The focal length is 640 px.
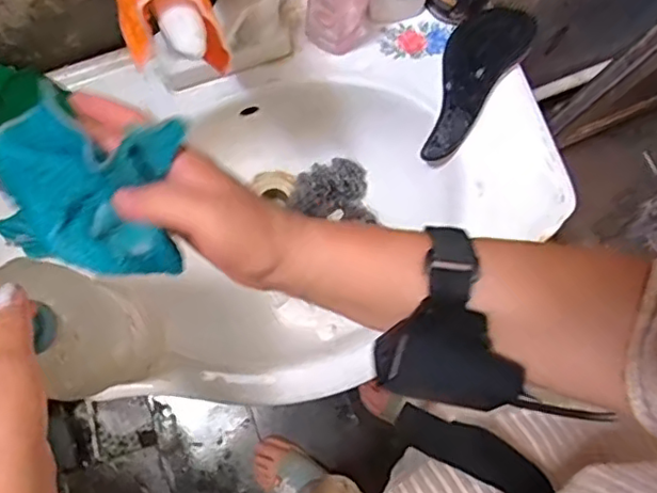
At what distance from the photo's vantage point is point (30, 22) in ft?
1.958

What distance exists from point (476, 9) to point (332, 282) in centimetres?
45.5

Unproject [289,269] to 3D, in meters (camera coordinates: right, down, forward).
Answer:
(-0.021, 0.012, 0.340)

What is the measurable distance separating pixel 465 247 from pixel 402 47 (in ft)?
1.385

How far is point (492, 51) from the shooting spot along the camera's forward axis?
663 mm

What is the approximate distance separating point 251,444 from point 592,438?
958 millimetres

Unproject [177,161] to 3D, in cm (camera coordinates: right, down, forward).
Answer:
(-7.9, -4.4, 33.1)

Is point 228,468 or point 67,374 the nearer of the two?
point 67,374

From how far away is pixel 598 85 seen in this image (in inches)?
39.61

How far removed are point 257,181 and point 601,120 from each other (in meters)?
0.805

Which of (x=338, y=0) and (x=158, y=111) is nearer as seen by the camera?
(x=338, y=0)

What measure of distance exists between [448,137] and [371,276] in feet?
1.194

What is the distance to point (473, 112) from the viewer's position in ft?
2.213

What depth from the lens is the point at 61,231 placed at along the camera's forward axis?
36.5cm

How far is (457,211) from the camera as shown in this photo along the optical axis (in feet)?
2.271

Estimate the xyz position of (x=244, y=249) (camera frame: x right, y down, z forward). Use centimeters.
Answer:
(-4.3, 0.1, 32.6)

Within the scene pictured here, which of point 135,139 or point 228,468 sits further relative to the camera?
point 228,468

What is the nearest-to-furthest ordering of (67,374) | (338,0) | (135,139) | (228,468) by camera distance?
(135,139) < (67,374) < (338,0) < (228,468)

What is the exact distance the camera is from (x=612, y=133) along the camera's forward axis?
1347mm

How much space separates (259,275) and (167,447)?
3.473 feet

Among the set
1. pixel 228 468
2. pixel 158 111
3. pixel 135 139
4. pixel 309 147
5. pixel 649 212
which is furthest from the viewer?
pixel 649 212

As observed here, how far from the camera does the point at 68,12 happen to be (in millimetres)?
607

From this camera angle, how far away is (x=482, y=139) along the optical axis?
680mm
